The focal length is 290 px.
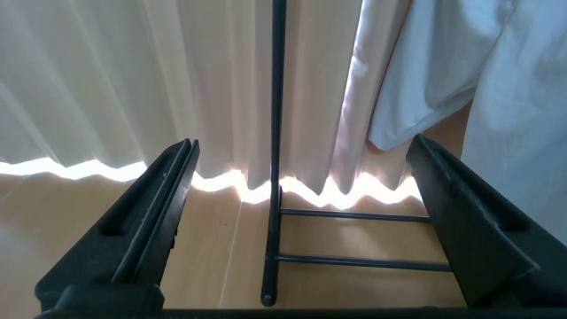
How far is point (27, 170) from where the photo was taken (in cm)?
109.3

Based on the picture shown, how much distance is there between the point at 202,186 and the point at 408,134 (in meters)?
0.688

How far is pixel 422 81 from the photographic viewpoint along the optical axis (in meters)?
0.672

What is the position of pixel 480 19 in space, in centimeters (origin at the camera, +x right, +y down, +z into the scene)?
(33.6, -23.7, 48.1)

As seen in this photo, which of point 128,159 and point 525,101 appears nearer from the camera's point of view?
point 525,101

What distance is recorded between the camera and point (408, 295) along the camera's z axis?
2.466 feet

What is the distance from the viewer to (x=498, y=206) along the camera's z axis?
0.138m

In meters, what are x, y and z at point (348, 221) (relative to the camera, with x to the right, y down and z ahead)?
(0.217, 0.192, 0.925)

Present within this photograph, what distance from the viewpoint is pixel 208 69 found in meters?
0.733

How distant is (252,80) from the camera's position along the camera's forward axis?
2.382 ft

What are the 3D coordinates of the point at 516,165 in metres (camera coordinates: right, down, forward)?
(0.393, 0.007, 0.475)

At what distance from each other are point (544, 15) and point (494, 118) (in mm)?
153

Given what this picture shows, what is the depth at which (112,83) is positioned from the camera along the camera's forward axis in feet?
2.540

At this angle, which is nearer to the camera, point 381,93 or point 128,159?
point 381,93

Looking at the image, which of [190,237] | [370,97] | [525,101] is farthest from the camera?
[190,237]

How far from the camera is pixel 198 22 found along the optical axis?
2.121ft

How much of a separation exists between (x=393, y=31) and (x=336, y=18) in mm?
128

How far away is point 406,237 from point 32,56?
1.158 metres

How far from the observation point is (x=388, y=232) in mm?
894

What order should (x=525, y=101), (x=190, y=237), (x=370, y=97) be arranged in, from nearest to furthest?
(x=525, y=101), (x=370, y=97), (x=190, y=237)

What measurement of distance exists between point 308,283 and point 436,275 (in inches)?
13.96

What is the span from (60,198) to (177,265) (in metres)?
0.537

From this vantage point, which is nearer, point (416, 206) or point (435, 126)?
point (435, 126)
